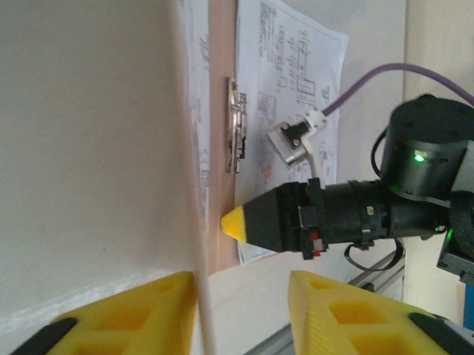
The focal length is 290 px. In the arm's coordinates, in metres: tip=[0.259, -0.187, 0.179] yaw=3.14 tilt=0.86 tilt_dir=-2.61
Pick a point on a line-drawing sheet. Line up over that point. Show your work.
Line-drawing sheet: pixel (193, 14)
Where the gripper would land: (82, 218)
Gap right in the image ≈ 0.099 m
Gap up in the image ≈ 0.174 m
Image right, in the arm's axes = (cos(yaw), sin(yaw)) = (cos(3.14), sin(3.14)) = (-1.000, 0.002)
Image up, in the arm's axes = (-sin(yaw), cos(yaw)) = (-0.002, -1.000)
Move = gap right · image right + gap up · image up = 0.099 · (-1.000, 0.002) + 0.174 · (-0.002, -1.000) = (-0.099, -0.174) m
Target = tip + move = (0.259, -0.187) + (-0.099, -0.174) = (0.160, -0.361) m
Length of the move = √((-0.099)² + (-0.174)²) = 0.200 m
Lined up before the move (within 0.02 m)? 0.200 ≥ 0.02, so no
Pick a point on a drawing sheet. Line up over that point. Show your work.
Drawing sheet: pixel (290, 58)
Where the gripper would land: (82, 218)
Gap right in the image ≈ 0.244 m
Gap up in the image ≈ 0.167 m
Image right, in the arm's axes = (cos(yaw), sin(yaw)) = (cos(3.14), sin(3.14)) = (-1.000, 0.002)
Image up, in the arm's axes = (-sin(yaw), cos(yaw)) = (-0.002, -1.000)
Move = gap right · image right + gap up · image up = 0.244 · (-1.000, 0.002) + 0.167 · (-0.002, -1.000) = (-0.244, -0.167) m
Target = tip + move = (0.259, -0.187) + (-0.244, -0.167) = (0.015, -0.354) m
Length of the move = √((-0.244)² + (-0.167)²) = 0.296 m
Lined up before the move (within 0.02 m)? 0.296 ≥ 0.02, so no
